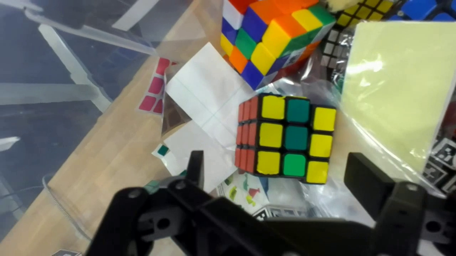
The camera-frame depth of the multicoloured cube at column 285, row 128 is 173 millimeters.
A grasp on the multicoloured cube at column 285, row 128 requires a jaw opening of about 72 millimeters.
